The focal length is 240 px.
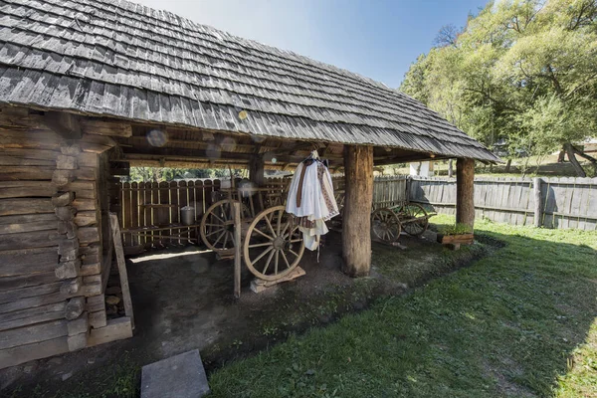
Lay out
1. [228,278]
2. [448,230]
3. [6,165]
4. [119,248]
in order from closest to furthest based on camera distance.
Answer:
[6,165]
[119,248]
[228,278]
[448,230]

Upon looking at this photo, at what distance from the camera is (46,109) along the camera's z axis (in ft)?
5.48

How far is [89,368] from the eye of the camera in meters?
2.16

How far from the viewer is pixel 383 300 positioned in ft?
11.3

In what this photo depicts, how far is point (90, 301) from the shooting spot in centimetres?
237

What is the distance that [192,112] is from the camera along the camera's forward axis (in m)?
2.40

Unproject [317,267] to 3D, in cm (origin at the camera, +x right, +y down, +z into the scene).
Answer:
(35, 123, 429)

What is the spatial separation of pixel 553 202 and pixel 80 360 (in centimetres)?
1096

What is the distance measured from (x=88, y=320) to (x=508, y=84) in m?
21.8

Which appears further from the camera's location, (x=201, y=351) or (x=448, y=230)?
(x=448, y=230)

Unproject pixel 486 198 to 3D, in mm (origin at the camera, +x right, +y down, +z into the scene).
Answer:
(6779, -18, 8617)

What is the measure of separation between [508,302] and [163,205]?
6381mm

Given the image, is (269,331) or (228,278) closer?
(269,331)

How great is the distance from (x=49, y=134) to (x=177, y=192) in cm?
366

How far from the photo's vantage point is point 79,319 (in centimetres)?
228

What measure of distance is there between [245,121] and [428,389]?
10.3 ft

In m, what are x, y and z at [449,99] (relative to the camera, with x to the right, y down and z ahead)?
(10.46, -6.94, 16.55)

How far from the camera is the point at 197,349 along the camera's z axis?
2408 mm

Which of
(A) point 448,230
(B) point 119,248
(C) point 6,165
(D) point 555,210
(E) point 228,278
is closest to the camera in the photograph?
(C) point 6,165

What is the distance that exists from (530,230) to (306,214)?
7.98 metres

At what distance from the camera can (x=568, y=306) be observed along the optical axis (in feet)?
11.0

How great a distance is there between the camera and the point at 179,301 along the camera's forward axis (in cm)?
323

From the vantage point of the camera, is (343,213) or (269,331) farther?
(343,213)
